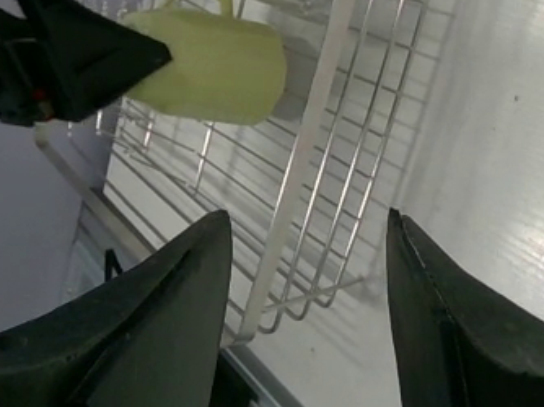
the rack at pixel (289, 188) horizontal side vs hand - left
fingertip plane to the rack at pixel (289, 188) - 13.2 centimetres
